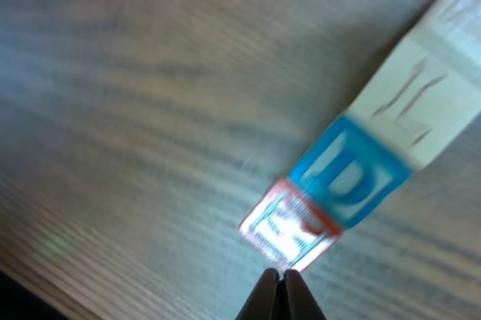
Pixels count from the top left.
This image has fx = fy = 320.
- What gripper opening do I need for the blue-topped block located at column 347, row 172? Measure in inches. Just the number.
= 1.1
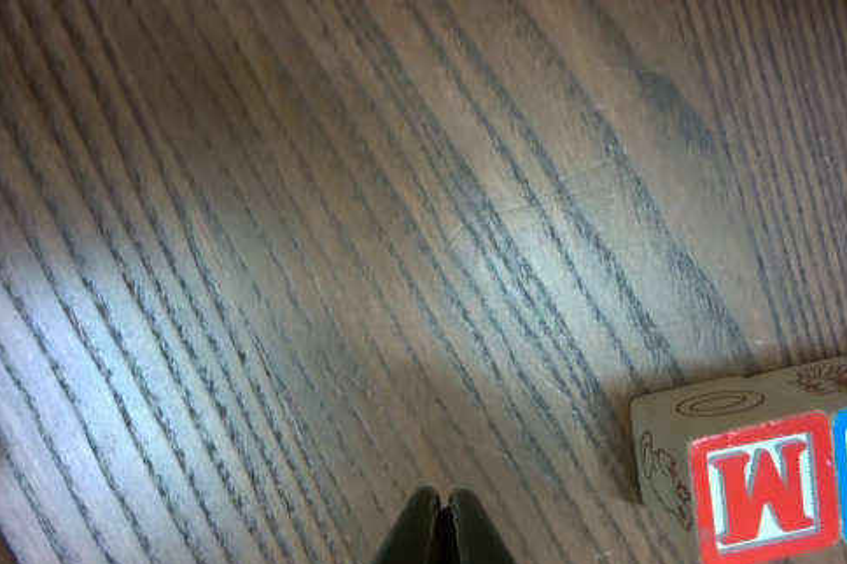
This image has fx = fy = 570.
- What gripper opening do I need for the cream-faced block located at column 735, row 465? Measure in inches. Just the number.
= 1.6
